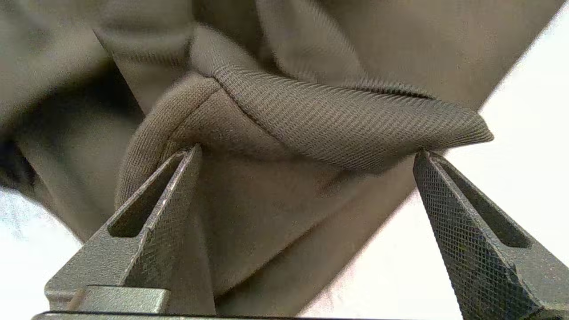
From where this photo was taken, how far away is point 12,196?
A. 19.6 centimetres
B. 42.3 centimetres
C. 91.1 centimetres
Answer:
A. 19.6 centimetres
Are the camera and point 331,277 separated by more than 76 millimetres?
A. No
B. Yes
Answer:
B. Yes
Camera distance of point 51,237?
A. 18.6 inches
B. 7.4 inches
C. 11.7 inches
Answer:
B. 7.4 inches
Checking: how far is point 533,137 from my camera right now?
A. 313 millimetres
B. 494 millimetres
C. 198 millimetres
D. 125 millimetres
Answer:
C. 198 millimetres
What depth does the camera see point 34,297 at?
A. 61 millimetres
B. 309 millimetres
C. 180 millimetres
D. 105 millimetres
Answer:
C. 180 millimetres
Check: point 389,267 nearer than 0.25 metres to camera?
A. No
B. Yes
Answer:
B. Yes
